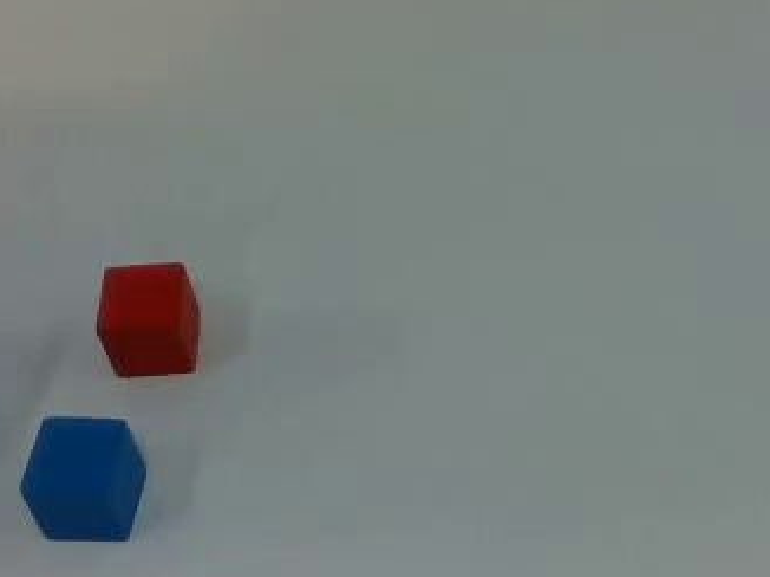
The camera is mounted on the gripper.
The width across the red block at (147, 308) works out to 37 millimeters.
The camera is separated from the red block at (147, 308) by 507 millimeters.
